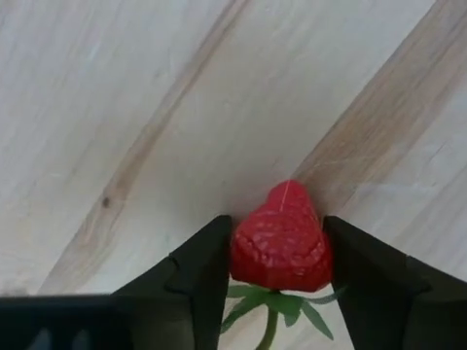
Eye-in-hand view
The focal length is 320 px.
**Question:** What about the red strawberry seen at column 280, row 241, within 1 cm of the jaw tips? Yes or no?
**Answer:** no

